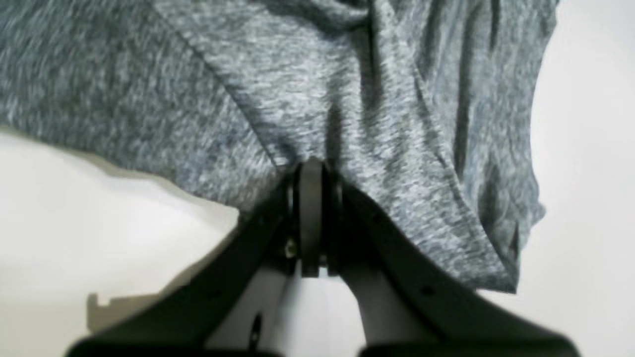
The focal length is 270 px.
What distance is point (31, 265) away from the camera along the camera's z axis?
0.270ft

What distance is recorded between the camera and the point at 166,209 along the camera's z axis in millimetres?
91

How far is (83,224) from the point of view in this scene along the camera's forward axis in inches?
3.36

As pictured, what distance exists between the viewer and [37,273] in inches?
3.26

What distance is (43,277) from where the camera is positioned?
8.3 cm

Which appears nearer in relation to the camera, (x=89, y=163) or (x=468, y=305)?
(x=468, y=305)

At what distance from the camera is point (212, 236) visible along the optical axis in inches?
3.71

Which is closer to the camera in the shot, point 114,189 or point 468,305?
point 468,305

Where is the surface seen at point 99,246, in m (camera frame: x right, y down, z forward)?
(-0.070, 0.022, 0.087)

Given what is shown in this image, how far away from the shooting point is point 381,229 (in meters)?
0.073

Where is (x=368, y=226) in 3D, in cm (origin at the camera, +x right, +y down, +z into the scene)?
(1.4, 1.3, 7.4)

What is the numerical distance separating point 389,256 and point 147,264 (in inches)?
3.11

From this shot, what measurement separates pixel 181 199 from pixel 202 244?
1.7cm

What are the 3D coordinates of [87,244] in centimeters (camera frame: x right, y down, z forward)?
(-7.4, 2.1, 8.6)

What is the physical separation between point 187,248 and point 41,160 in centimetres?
5.1

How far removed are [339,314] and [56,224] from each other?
9.7 cm

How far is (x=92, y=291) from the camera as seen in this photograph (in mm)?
87

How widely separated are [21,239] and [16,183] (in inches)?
0.67

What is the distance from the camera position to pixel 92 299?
3.42 inches

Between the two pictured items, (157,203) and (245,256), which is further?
(157,203)

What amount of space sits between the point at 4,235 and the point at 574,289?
0.745 feet
